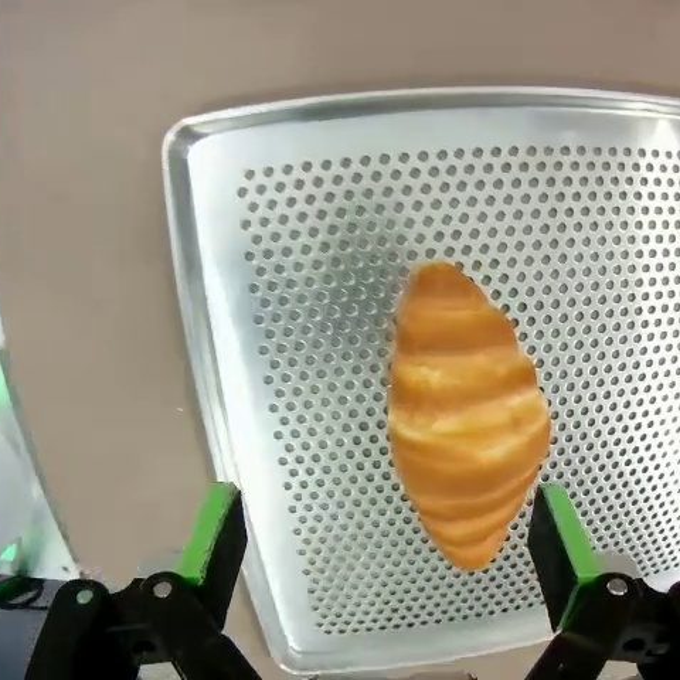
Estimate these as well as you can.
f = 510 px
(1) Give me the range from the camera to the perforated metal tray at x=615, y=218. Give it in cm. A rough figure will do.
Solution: about 22 cm
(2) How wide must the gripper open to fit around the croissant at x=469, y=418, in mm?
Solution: about 66 mm
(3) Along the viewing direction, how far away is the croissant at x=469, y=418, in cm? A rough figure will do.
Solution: about 19 cm
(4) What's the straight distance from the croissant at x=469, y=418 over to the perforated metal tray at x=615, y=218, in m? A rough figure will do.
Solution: about 0.12 m
